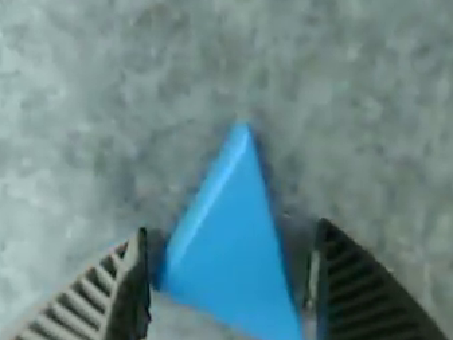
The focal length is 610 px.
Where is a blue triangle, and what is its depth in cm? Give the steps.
Position in the image: (233, 247)
Opposite edges: (156, 267), (280, 237)
Size in pixels = √((280 − 156)² + (267 − 237)²) = 128 px
Real size ≈ 2.5 cm
Distance = focal length × real size ÷ size in pixels = 610 × 2.5 ÷ 128 = 11.9 cm
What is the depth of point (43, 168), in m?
0.113
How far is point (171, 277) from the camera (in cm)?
11.4
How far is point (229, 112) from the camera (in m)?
0.112
